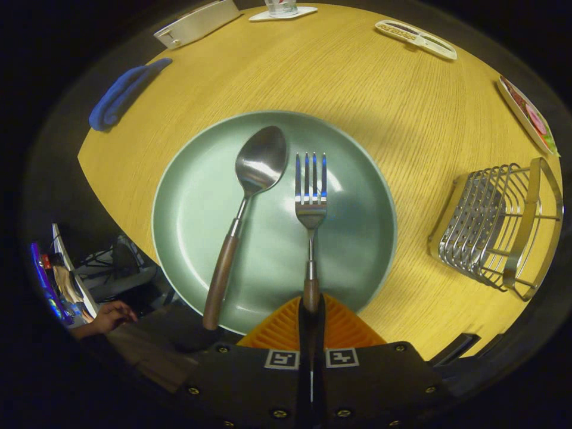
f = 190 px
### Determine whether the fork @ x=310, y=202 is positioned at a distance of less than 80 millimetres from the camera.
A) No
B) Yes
A

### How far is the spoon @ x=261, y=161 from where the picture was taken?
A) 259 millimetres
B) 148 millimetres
B

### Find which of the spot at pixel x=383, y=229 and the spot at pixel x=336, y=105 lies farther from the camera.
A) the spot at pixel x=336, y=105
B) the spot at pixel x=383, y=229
A

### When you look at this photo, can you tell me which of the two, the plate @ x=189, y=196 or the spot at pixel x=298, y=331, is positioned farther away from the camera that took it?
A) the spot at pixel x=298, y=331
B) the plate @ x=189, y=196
B

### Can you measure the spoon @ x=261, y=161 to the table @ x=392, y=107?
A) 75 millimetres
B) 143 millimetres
B

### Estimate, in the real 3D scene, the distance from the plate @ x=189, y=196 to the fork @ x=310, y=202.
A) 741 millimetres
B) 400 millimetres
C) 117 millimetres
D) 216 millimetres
C

